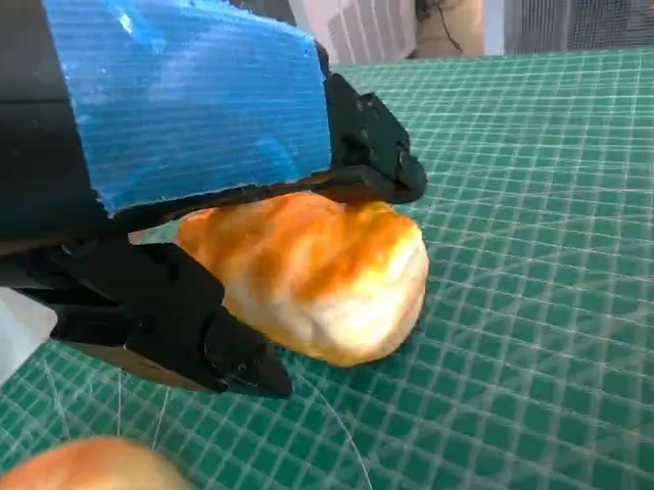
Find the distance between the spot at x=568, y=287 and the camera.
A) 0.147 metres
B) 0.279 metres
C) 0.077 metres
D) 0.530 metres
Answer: A
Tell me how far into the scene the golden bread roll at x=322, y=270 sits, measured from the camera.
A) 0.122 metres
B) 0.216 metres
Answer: A
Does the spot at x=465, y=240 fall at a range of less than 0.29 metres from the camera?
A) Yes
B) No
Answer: A
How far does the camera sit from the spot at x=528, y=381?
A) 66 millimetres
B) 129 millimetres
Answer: B
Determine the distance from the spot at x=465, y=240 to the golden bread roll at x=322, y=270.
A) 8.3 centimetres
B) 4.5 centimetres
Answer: A
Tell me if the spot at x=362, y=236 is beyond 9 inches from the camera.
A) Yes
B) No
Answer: B
